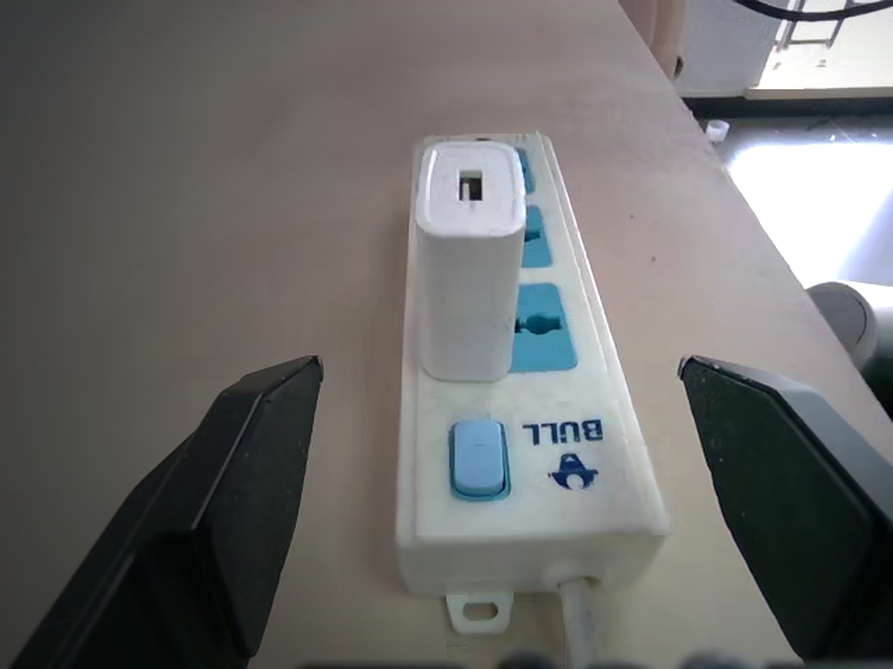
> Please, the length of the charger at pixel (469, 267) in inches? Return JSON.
{"estimate_in": 2.2}
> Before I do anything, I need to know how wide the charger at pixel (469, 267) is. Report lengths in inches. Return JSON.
{"estimate_in": 0.8}
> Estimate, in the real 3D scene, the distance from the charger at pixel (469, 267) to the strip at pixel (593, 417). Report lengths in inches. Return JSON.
{"estimate_in": 1.8}
